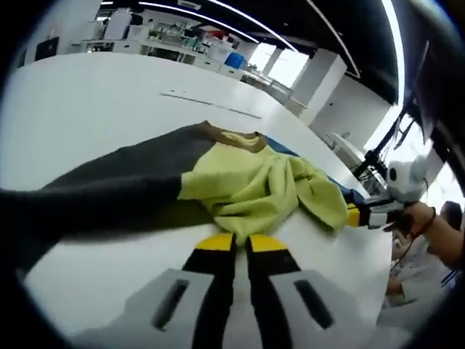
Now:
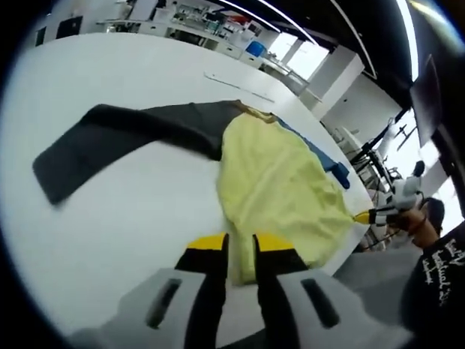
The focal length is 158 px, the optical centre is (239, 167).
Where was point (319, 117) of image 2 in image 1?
[308, 125]
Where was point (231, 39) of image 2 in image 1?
[209, 53]
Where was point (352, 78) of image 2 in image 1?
[335, 80]
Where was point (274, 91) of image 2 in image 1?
[259, 105]
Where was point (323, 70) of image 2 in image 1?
[305, 76]
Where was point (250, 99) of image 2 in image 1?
[227, 118]
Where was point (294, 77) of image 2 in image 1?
[277, 87]
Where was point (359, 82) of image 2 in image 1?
[343, 83]
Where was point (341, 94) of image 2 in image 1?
[326, 98]
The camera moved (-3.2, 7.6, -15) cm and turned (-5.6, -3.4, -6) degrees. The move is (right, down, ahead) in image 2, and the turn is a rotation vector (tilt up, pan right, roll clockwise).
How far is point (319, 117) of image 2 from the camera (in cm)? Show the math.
Match in image 1: (308, 125)
Lens distortion: too large to triangulate
Depth ≈ 425.9 cm
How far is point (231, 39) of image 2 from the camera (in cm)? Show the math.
Match in image 1: (209, 53)
Lens distortion: too large to triangulate
Depth ≈ 196.6 cm
